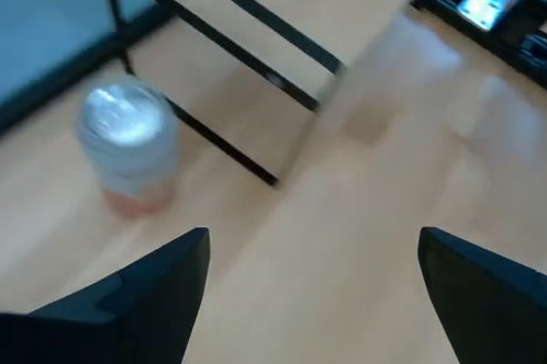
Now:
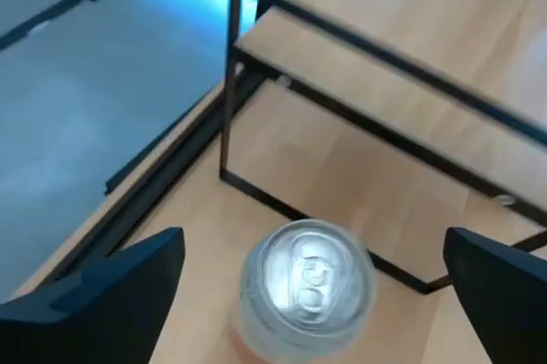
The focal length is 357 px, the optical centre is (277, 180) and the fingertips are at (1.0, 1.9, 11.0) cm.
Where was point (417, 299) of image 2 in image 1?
[269, 192]
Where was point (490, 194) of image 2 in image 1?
[264, 75]
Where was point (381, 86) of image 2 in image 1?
out of view
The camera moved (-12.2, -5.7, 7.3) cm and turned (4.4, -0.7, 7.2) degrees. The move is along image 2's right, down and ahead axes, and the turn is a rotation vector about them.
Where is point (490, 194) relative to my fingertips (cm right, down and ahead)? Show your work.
Same point in image 1: (264, 75)
Lens distortion: small
Without the rotation = (264, 75) rotated by (-4.4, 0.7, -7.2) degrees = (257, 106)
Shift in x = 257 - 490 = -233 px
Pixels from centre = 257 - 277 = -20 px
Depth = (focal length * move right - pixels from centre * move ahead) / shift = (357 * (-12.2) - (-20) * 7.3) / (-233) = (-4355.4 - (-146)) / (-233) = -4209.4 / (-233) = 18.1 cm
Right of the camera = (x - centre x) * depth / focal length = (490 - 277) * 18.1 / 357 = 10.8 cm
Down from the camera = (y - centre y) * depth / focal length = (194 - 180) * 18.1 / 357 = 0.7 cm
Offset = (right, down, depth) - fingertips = (10.8, 0.7, 18.1) - (1.0, 1.9, 11.0) = (9.8, -1.2, 7.1) cm
Between the fingers? no
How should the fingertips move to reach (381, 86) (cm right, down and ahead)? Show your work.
Same point in image 1: out of view, so can't triangulate
Estimated depth ≈ 19.8 cm
Right of the camera = (x - centre x) * depth / focal length = (381 - 277) * 19.8 / 357 = 5.8 cm
Down from the camera = (y - centre y) * depth / focal length = (86 - 180) * 19.8 / 357 = -5.2 cm
Offset = (right, down, depth) - fingertips = (5.8, -5.2, 19.8) - (1.0, 1.9, 11.0) = (4.8, -7.1, 8.8) cm
Between the fingers? no
